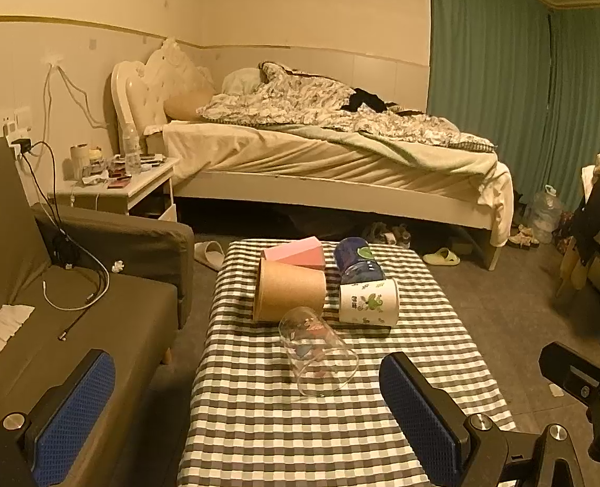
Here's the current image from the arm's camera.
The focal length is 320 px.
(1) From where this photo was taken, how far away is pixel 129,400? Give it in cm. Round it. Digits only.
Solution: 53
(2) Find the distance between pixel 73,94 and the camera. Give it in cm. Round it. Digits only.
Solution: 99
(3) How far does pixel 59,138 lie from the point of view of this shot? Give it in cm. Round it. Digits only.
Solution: 96
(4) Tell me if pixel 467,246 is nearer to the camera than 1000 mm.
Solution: Nope.
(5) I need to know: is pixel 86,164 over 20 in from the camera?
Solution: Yep.
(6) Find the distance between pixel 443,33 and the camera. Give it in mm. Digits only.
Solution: 2358
